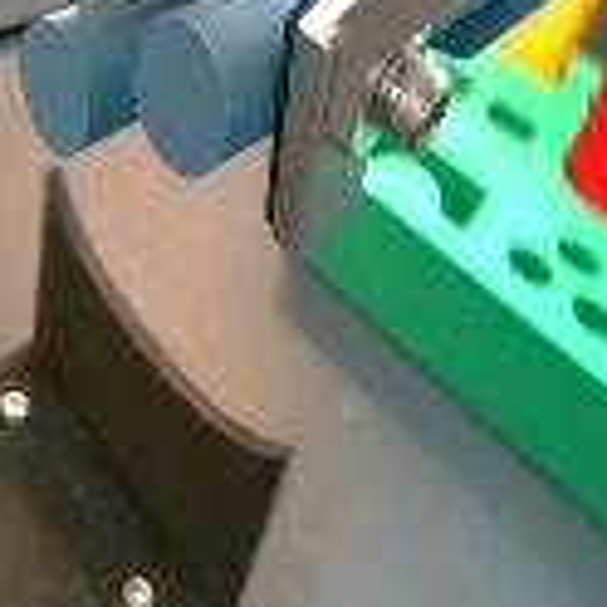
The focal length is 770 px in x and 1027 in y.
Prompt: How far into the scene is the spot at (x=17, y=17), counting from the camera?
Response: 436 mm

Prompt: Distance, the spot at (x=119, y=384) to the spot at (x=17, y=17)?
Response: 244 mm

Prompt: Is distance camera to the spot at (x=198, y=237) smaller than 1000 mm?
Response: yes

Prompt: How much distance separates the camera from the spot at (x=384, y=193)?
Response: 373 mm

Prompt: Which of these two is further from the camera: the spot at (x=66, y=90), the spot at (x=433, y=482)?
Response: the spot at (x=433, y=482)

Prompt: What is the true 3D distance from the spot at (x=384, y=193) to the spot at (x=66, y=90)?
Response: 257 mm

